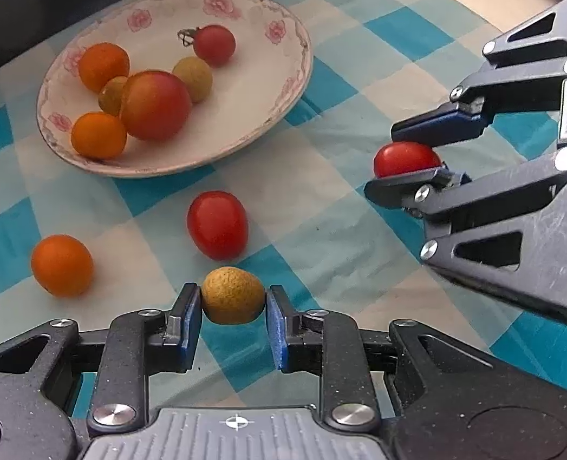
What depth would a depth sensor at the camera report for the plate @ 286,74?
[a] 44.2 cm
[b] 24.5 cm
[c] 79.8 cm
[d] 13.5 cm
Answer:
[b] 24.5 cm
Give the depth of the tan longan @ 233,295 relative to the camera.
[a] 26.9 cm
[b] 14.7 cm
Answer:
[b] 14.7 cm
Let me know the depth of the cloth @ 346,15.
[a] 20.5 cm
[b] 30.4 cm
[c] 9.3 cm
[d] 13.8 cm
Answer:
[b] 30.4 cm
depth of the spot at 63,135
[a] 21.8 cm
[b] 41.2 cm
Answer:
[a] 21.8 cm
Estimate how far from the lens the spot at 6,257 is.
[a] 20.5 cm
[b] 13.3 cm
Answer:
[a] 20.5 cm
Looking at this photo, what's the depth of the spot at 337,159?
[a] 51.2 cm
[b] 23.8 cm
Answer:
[b] 23.8 cm
